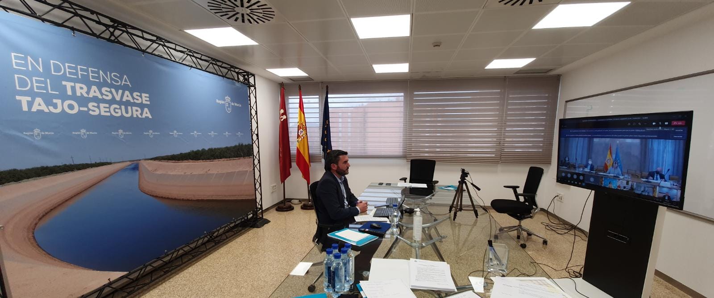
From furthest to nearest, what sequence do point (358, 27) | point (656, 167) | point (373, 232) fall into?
point (358, 27) → point (373, 232) → point (656, 167)

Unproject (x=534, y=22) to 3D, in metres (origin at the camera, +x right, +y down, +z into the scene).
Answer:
(1.68, -1.21, 2.20)

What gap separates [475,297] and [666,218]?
9.53 ft

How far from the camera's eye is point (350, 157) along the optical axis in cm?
500

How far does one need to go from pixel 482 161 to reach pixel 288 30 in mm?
4140

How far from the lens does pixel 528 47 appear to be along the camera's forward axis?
2863mm

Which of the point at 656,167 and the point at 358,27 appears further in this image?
the point at 358,27

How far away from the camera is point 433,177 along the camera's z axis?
430 centimetres

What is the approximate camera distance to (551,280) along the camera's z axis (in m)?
1.36

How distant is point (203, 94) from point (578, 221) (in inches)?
227

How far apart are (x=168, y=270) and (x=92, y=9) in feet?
8.55

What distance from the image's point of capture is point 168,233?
2578 mm

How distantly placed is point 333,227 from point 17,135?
2305mm

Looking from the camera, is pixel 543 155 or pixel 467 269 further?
pixel 543 155

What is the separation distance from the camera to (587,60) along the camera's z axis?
3.41 meters

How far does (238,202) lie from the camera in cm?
356

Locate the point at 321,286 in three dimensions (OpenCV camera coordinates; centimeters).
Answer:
(-20, 77, 129)

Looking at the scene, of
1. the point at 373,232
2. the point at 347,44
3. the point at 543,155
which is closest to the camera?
the point at 373,232

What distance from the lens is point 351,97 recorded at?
490 centimetres

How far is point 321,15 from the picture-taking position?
2107 mm

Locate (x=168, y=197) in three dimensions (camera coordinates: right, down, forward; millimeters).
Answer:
(-2122, 542, 2605)

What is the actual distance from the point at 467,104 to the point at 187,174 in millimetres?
4726

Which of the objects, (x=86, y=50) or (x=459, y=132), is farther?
(x=459, y=132)
